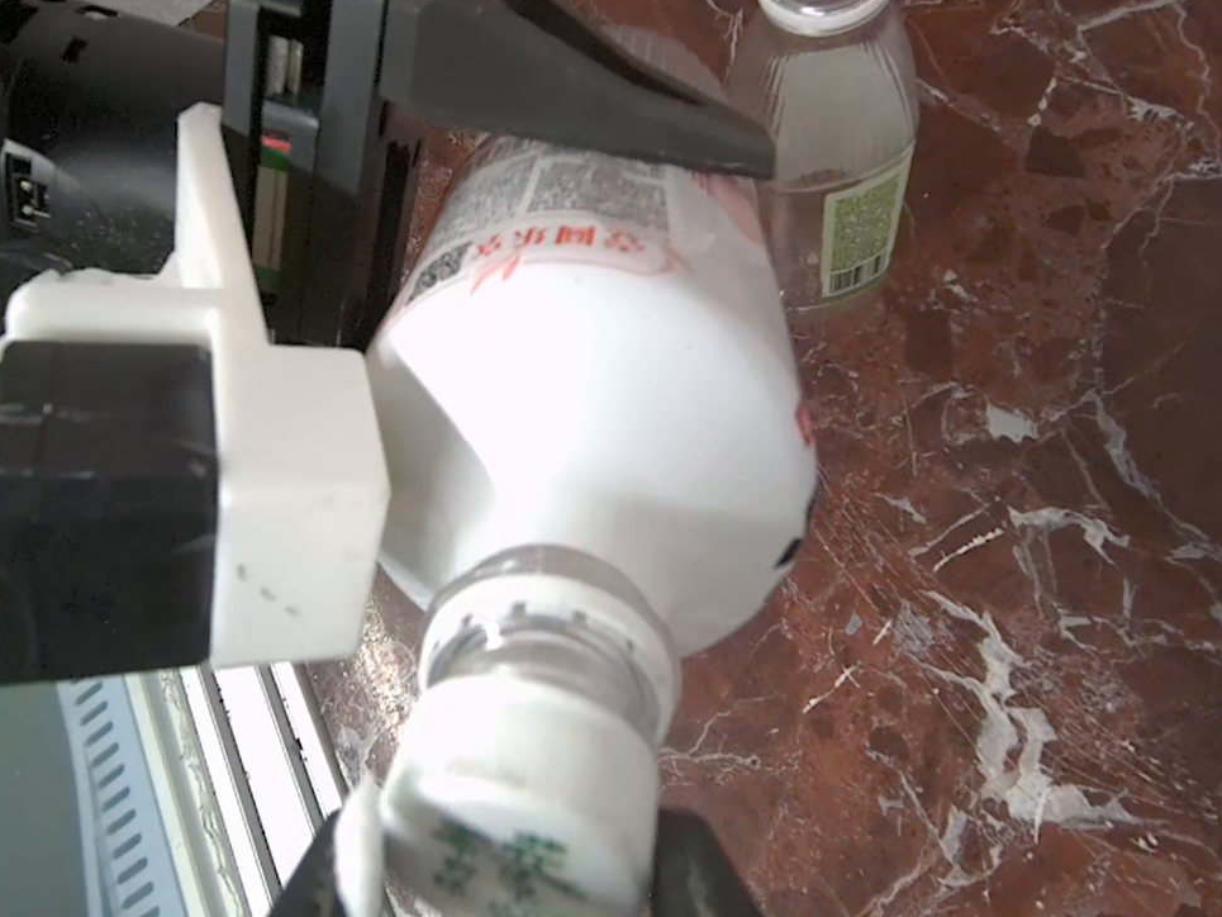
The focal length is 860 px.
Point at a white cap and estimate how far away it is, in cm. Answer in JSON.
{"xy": [523, 789], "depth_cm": 8.1}
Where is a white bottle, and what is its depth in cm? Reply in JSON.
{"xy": [581, 373], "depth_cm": 11.5}
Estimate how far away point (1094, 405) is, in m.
0.366
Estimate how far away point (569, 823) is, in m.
0.080
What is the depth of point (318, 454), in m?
0.104
